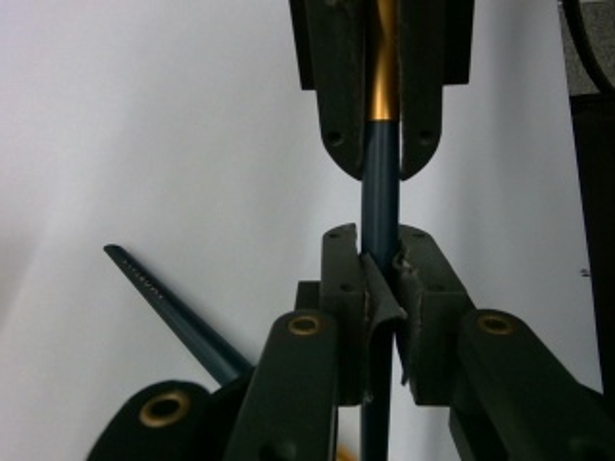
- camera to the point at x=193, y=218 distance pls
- I'd say 199 millimetres.
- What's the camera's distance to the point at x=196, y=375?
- The depth is 167 millimetres.
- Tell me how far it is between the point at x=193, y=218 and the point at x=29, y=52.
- Just about 190 millimetres.
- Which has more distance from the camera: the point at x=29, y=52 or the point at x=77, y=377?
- Looks like the point at x=29, y=52.
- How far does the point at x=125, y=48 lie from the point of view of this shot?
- Estimated at 263 millimetres.
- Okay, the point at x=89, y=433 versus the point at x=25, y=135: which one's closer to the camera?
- The point at x=89, y=433 is the nearer one.
